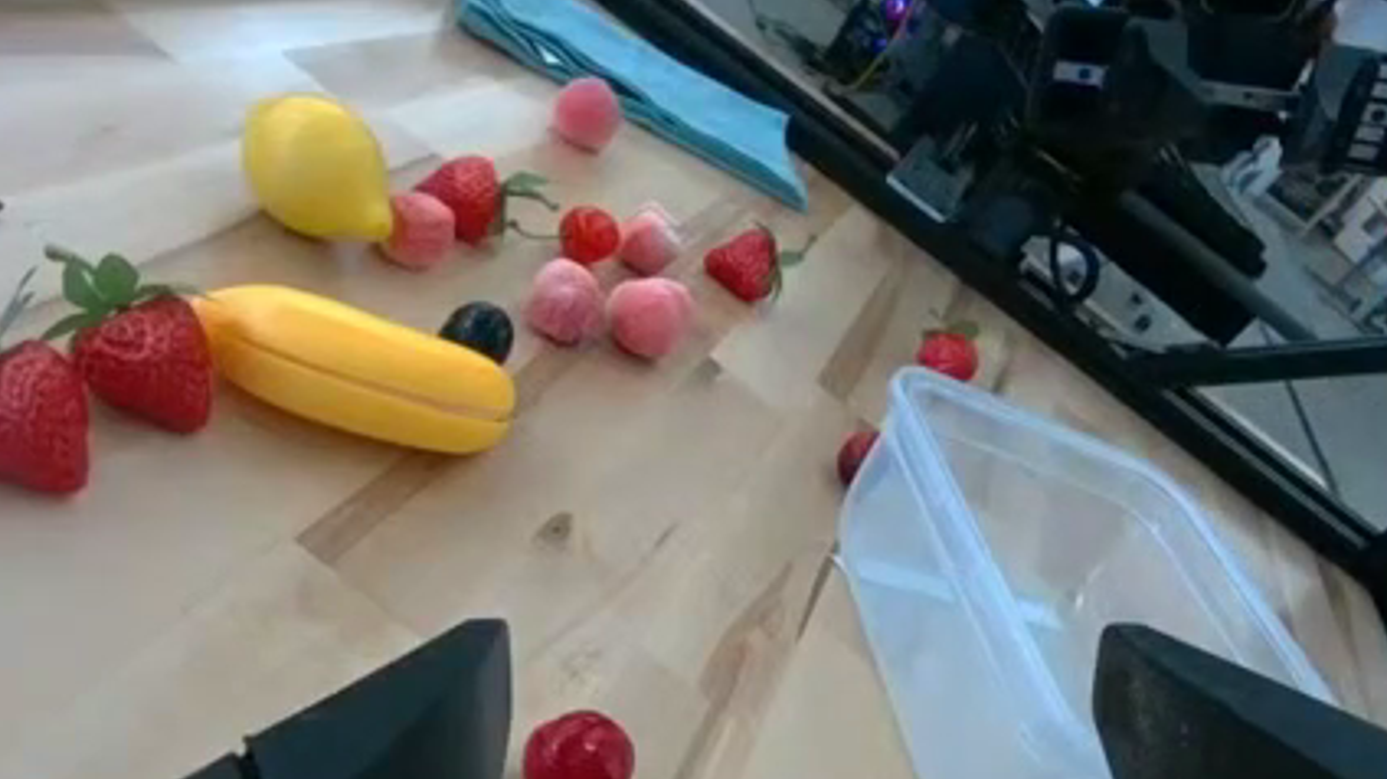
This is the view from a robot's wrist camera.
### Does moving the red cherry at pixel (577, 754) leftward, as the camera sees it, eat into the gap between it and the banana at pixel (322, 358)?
yes

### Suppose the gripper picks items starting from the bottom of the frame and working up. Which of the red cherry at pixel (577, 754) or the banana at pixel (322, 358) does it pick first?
the red cherry

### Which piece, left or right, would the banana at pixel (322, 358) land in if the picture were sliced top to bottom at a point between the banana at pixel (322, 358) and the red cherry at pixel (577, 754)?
left

